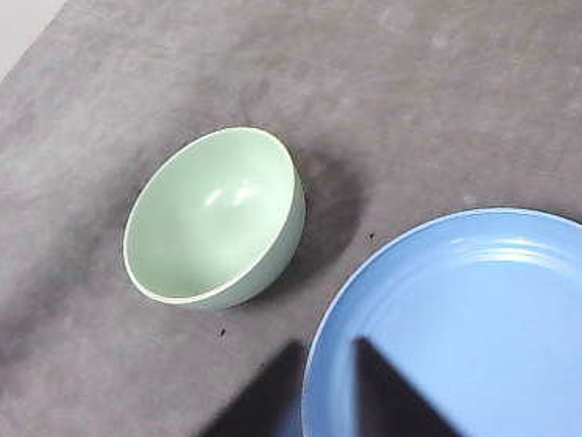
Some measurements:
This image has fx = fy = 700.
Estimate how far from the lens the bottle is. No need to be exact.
The camera can't see the bottle from here.

Where in the image do you see a bowl, and how far from the camera (in cm)?
column 212, row 217, 54 cm

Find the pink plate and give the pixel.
I don't see the pink plate anywhere in the frame.

